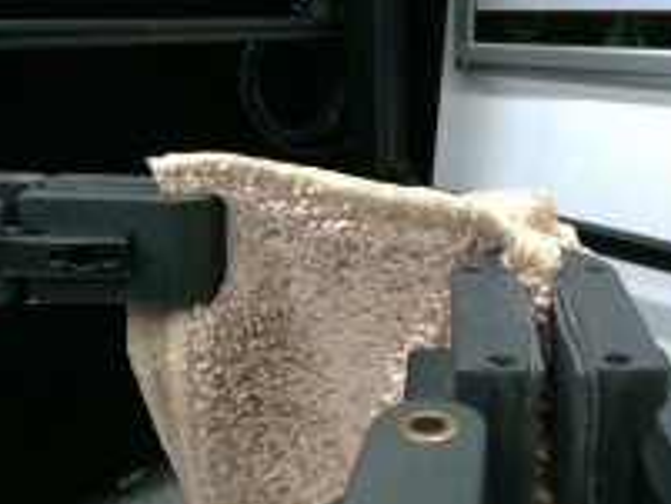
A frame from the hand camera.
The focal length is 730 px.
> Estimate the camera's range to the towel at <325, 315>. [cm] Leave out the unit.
16.6
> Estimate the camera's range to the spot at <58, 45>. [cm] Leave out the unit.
114.6
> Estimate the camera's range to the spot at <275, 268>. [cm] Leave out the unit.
17.0
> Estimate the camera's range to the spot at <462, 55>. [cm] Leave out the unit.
156.1
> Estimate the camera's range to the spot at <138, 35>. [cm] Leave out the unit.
121.0
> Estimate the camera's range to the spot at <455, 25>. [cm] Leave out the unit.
155.9
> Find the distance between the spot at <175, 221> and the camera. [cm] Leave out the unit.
16.6
